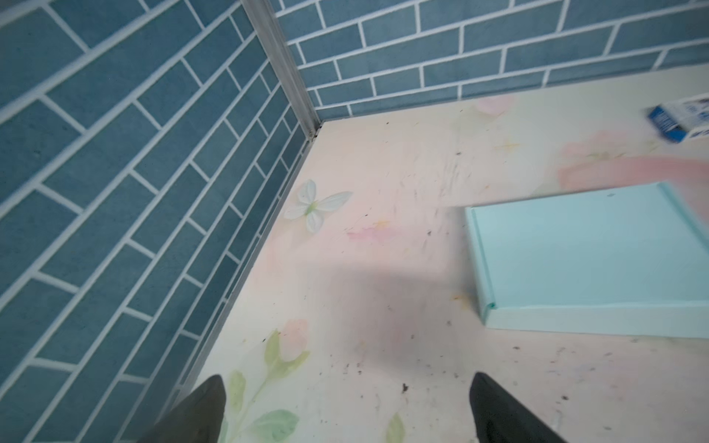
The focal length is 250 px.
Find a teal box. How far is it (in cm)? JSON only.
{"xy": [594, 262], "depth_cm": 19.6}
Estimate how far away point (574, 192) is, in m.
0.276
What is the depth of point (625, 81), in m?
0.332
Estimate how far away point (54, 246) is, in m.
0.238
